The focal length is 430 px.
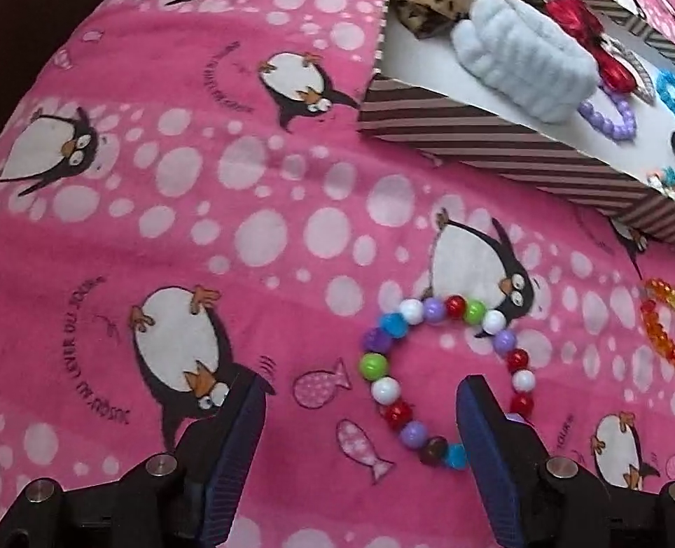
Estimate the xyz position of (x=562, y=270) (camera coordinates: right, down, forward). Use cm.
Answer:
(10.5, -0.2, 18.3)

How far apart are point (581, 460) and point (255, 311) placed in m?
0.15

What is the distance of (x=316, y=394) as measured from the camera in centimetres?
14.3

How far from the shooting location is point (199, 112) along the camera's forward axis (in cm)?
17.3

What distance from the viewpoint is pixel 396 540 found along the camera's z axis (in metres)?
0.13

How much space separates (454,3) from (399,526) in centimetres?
25.7

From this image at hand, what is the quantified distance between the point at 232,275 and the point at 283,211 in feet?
0.11

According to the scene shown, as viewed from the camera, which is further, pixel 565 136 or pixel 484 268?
pixel 565 136

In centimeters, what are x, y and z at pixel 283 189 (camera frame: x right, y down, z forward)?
(-2.2, -3.3, 16.8)

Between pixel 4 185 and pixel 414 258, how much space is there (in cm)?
17.9

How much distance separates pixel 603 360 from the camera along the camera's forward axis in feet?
0.57

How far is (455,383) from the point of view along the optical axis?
0.509ft

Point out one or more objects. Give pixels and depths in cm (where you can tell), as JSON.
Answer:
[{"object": "bed", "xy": [98, 259], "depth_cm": 14.1}, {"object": "mixed-bead bracelet", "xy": [445, 376]}, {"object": "striped box", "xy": [475, 149], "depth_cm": 17.9}]

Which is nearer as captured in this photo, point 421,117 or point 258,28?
point 421,117

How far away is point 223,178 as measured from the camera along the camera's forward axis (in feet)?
0.54

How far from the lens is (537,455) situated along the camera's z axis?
80 millimetres

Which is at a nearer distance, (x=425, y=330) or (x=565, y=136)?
(x=425, y=330)

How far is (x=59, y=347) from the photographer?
0.417ft
